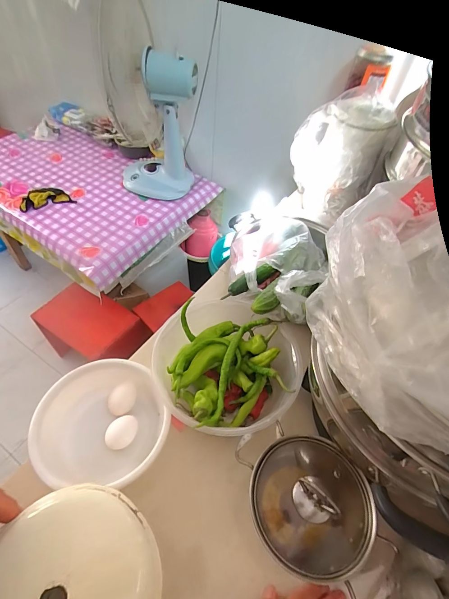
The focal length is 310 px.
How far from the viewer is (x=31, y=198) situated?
3.804ft

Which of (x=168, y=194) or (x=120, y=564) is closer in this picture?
(x=120, y=564)

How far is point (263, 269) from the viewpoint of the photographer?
61.0cm

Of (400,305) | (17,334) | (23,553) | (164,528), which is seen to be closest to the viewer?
(400,305)

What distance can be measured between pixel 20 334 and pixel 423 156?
1.579m

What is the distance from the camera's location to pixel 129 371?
52.4 cm

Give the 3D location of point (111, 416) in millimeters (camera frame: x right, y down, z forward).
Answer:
(-186, 193, 514)

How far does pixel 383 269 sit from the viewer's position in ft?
0.796

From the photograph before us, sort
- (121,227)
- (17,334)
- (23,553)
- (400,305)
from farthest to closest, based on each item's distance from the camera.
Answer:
(17,334)
(121,227)
(23,553)
(400,305)

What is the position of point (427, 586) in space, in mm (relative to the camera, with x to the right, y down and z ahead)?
(247, 349, 381)

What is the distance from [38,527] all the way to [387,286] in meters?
0.420

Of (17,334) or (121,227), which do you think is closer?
(121,227)

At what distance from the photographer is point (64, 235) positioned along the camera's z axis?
3.519 feet

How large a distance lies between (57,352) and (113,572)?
1.191 metres

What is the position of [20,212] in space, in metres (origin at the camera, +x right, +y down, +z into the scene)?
(-0.733, -0.313, 1.124)

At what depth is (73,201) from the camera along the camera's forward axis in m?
1.183

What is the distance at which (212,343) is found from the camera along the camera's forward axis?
54.3 centimetres

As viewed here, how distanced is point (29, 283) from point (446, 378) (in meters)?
1.898

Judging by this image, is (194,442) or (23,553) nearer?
(23,553)

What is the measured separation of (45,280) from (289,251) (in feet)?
4.826

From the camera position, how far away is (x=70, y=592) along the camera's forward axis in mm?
302

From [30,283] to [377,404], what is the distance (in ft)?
6.074

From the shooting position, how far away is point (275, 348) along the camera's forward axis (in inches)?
20.72
